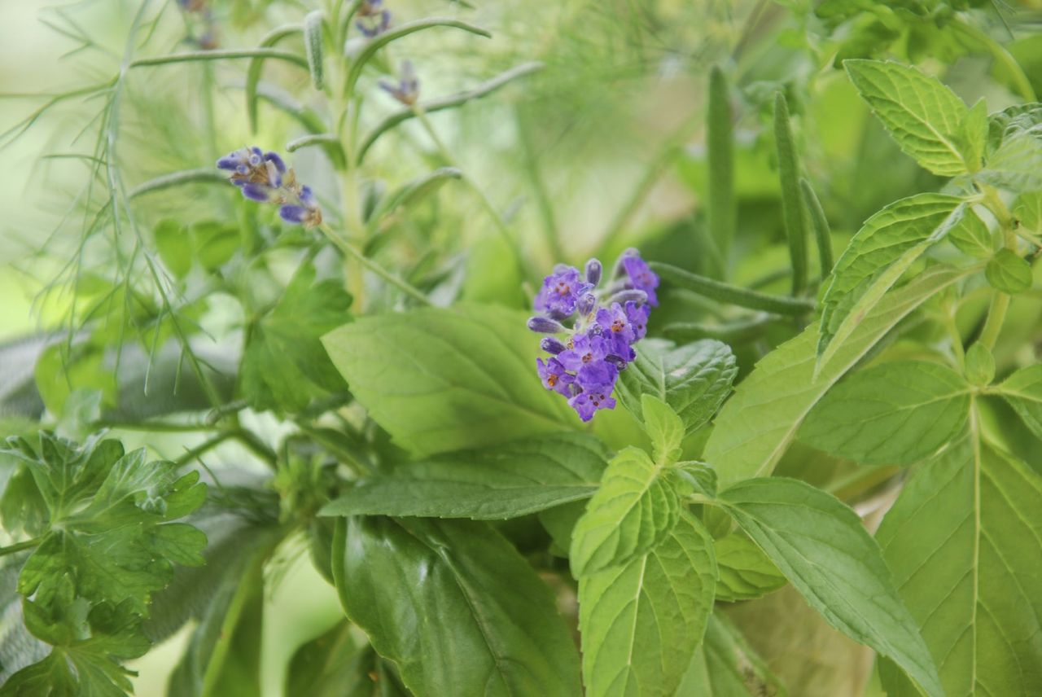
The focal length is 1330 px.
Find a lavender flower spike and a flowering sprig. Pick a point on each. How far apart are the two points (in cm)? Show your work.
Lavender flower spike: at (272, 185), depth ≈ 25.6 cm
Flowering sprig: at (593, 328), depth ≈ 23.6 cm
Offset in the image plane ≈ 6.7 cm
Depth offset = 25.6 − 23.6 = 2.0 cm
Distance = √(offset in the image plane² + depth offset²) = √(6.7² + 2.0²) = 7.0 cm
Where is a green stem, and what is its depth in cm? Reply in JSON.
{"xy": [733, 293], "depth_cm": 27.2}
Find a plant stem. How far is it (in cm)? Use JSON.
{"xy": [374, 265], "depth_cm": 26.9}
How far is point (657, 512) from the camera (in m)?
0.23
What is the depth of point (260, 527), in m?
0.30
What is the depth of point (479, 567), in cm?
26.2
